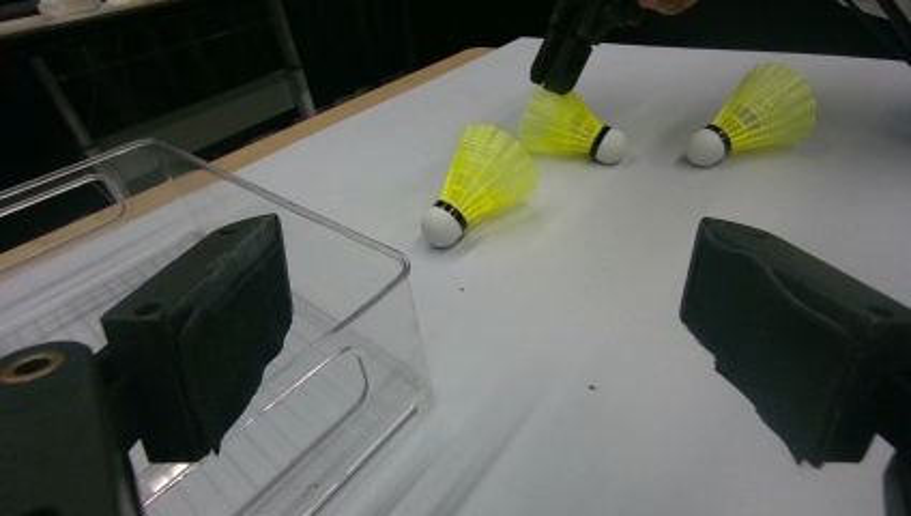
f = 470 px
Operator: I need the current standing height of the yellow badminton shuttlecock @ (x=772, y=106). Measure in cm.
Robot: 5.6 centimeters
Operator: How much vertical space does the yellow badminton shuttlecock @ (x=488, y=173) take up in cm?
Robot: 5.5 centimeters
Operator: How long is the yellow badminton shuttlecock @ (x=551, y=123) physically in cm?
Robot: 8.2 centimeters
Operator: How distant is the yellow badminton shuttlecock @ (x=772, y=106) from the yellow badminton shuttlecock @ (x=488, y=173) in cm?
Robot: 21.9 centimeters
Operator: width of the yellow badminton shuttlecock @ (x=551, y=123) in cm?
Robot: 4.4 centimeters
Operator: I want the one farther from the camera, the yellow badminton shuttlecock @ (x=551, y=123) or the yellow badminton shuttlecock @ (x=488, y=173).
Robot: The yellow badminton shuttlecock @ (x=551, y=123)
